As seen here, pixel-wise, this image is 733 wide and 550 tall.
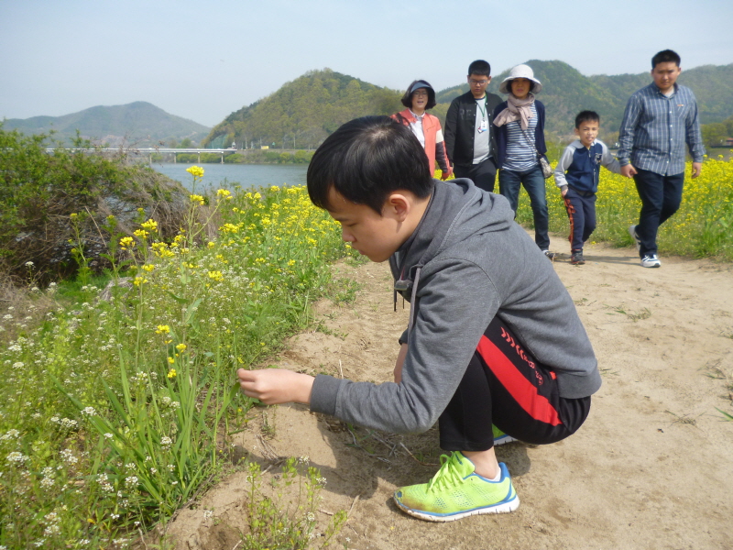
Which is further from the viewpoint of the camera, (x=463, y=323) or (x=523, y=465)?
(x=523, y=465)

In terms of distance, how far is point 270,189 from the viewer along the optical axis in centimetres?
823

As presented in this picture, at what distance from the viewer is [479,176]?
17.7 ft

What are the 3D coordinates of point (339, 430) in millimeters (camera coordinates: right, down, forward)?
(-117, 671, 2182)

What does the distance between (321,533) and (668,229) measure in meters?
5.79

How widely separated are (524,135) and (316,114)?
3289 centimetres

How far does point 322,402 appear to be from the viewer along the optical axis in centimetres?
145

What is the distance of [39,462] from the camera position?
1.40 metres

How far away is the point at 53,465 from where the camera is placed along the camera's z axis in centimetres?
143

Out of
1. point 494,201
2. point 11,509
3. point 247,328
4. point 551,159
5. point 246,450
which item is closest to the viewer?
point 11,509

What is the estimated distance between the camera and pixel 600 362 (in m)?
2.85

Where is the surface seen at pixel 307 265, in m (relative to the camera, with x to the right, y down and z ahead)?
(-0.46, -0.08, 3.94)

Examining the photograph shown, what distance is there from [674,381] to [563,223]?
16.7 feet

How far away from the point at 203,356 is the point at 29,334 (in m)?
1.13

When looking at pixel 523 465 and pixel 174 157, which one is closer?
pixel 523 465

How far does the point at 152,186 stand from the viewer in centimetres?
646

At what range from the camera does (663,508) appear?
5.68 feet

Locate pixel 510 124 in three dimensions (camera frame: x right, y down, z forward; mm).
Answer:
(1483, -1549, 5191)

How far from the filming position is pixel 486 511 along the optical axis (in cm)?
169

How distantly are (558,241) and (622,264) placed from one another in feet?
5.18

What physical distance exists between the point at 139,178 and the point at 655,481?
249 inches

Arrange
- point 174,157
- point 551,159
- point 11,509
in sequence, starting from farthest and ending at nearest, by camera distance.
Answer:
point 551,159
point 174,157
point 11,509

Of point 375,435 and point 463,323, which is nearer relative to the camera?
point 463,323
